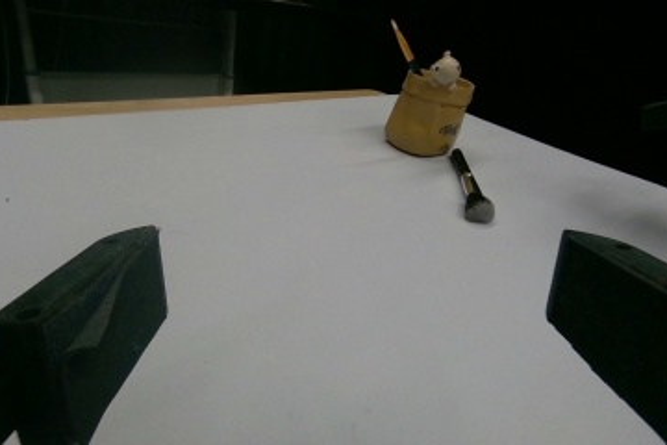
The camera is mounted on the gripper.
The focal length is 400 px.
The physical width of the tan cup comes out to 0.074 m.
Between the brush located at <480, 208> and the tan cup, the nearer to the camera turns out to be the brush.
